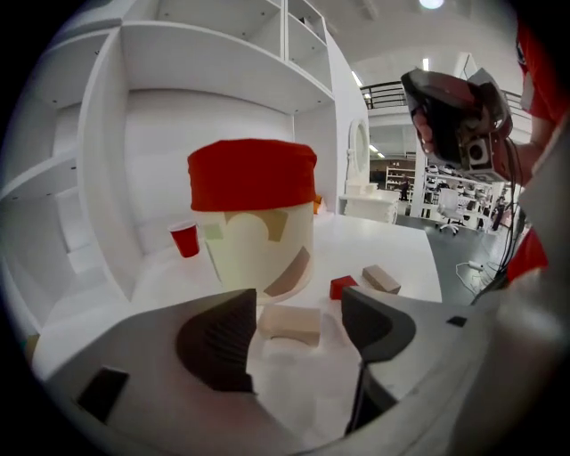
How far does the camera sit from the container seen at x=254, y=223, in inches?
Approximately 4.9 in.
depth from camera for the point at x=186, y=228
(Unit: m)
The depth is 0.241 m.
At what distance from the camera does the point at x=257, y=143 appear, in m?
Looks like 0.105 m.
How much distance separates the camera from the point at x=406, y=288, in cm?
Roughly 15.4 cm from the viewpoint.
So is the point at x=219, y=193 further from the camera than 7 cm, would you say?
yes
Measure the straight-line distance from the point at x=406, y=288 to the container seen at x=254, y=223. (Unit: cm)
It's about 23.2 cm.
